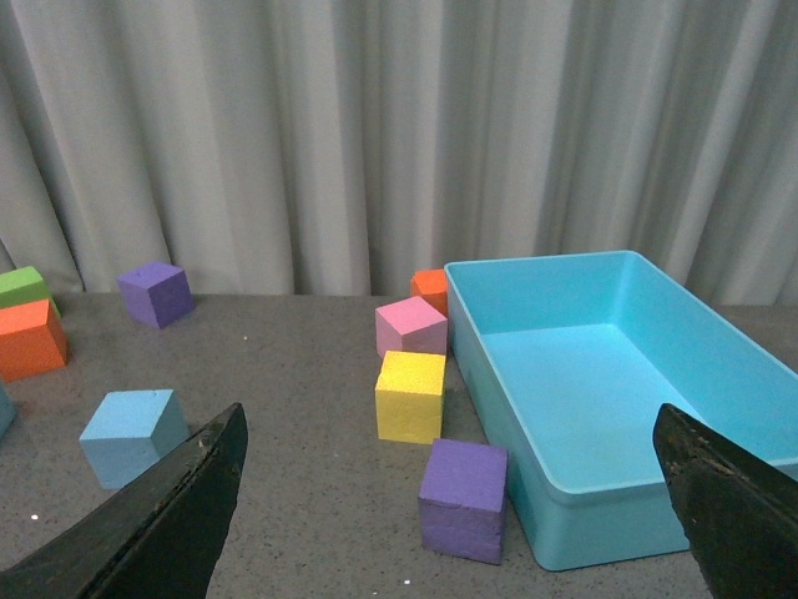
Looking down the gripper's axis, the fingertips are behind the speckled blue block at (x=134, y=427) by 220 mm.
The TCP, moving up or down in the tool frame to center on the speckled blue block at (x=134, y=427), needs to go 216 mm down.
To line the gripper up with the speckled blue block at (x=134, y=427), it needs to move 224 mm left.
